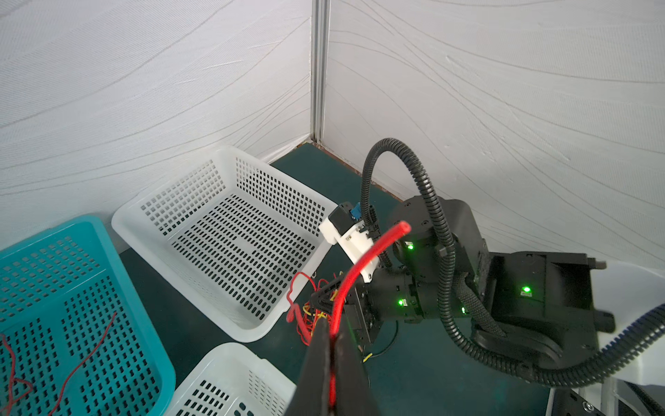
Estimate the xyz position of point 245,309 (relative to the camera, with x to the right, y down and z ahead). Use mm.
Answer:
(-148, 185, 419)

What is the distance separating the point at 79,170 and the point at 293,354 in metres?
0.446

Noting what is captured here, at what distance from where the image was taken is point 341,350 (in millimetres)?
78

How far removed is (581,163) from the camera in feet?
1.255

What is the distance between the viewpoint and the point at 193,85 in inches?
17.20

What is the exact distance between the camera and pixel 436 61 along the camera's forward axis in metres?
0.454

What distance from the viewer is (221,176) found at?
56.3 cm

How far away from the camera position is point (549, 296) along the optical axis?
172 mm

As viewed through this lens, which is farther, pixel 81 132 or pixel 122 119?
pixel 122 119

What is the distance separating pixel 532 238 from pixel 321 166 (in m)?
0.520

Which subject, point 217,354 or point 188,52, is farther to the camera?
point 188,52

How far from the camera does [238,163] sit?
54.7cm

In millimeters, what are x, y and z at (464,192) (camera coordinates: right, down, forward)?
(323, -15, 550)

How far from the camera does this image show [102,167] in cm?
39.5

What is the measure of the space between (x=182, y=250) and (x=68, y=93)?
292 millimetres

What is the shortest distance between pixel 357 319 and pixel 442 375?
0.253 m

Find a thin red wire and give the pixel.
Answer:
(363,262)
